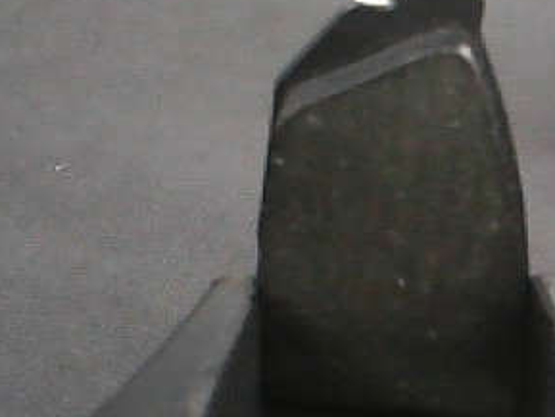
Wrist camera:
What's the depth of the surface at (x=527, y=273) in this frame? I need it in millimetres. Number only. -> 123
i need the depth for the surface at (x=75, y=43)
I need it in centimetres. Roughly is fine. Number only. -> 77
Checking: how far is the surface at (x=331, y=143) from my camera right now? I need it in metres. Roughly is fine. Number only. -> 0.12
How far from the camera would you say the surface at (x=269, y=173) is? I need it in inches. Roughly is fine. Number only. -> 5
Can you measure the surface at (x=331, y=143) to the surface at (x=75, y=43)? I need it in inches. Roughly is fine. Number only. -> 27
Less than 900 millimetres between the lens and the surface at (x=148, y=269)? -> Yes
